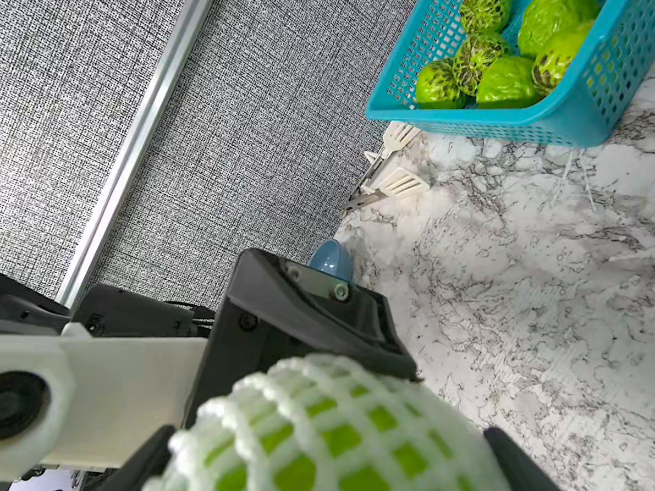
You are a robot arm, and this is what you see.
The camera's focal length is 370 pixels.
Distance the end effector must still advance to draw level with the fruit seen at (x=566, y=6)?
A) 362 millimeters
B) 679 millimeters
A
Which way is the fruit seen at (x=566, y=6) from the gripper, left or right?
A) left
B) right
B
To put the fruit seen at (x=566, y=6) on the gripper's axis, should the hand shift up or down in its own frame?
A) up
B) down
A
